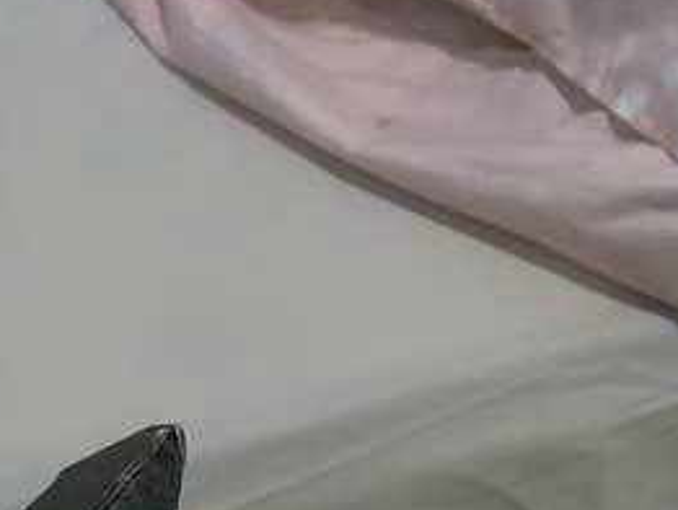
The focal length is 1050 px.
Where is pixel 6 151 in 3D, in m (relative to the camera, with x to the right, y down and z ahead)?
(-0.158, -0.049, 0.519)

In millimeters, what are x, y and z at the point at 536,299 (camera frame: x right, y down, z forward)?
(82, 18, 414)

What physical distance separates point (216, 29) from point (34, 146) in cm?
10.4

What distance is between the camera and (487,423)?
0.40m

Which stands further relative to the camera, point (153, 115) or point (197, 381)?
point (153, 115)

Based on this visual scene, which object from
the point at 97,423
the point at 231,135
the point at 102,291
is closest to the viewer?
the point at 97,423

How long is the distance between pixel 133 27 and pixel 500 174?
0.24 m

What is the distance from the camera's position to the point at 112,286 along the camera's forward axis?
1.479ft

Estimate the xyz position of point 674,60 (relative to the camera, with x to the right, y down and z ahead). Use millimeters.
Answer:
(128, -73, 388)

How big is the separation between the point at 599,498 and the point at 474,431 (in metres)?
0.07

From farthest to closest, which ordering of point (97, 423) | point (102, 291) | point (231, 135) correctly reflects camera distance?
point (231, 135) > point (102, 291) > point (97, 423)

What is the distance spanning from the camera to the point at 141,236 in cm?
46.5

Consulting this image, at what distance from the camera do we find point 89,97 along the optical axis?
533mm

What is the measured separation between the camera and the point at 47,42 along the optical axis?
57.0cm

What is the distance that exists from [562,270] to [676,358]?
5.7 centimetres

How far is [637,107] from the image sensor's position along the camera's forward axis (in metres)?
0.40

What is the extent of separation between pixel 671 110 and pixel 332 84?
162 mm

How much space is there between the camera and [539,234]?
41.6cm

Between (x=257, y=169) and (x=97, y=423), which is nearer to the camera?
(x=97, y=423)

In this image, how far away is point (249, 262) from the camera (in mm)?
446

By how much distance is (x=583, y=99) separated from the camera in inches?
16.80

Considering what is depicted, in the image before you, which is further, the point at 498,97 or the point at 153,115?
the point at 153,115

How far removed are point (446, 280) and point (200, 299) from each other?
10.3cm
